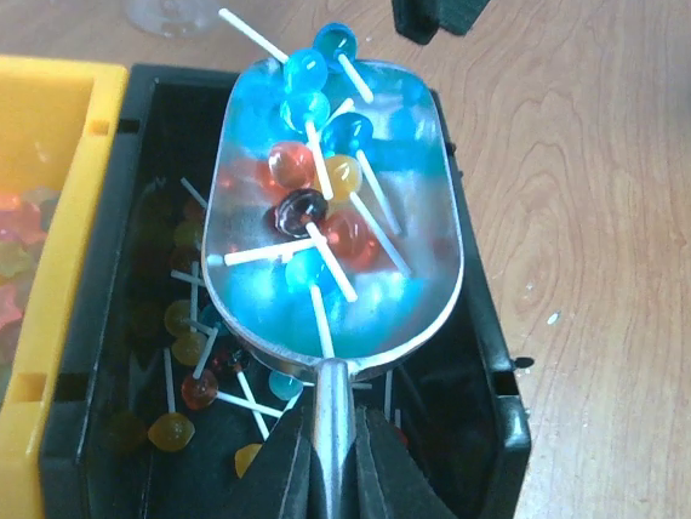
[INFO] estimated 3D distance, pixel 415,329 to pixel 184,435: 114 millimeters
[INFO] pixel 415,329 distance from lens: 100 millimeters
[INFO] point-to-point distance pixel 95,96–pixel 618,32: 429 millimeters
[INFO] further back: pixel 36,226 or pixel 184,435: pixel 36,226
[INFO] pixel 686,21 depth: 443 millimeters
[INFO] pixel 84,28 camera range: 300 millimeters
